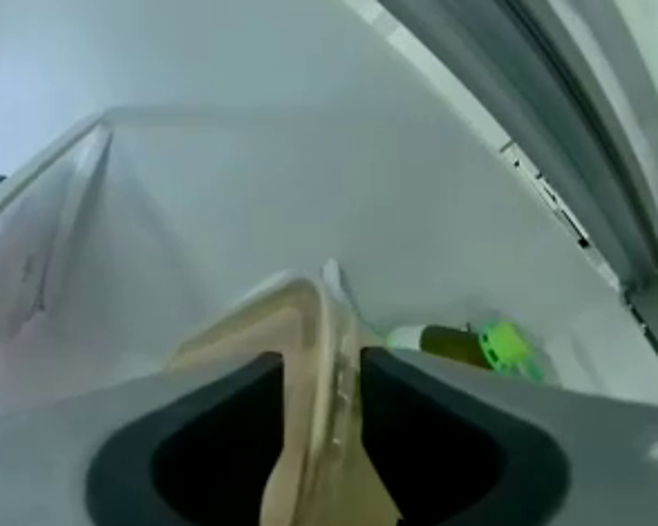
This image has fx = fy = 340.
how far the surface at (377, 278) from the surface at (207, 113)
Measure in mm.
Roughly 189 mm.
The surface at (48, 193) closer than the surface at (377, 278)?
Yes.
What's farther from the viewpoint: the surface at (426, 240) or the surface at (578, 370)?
The surface at (578, 370).
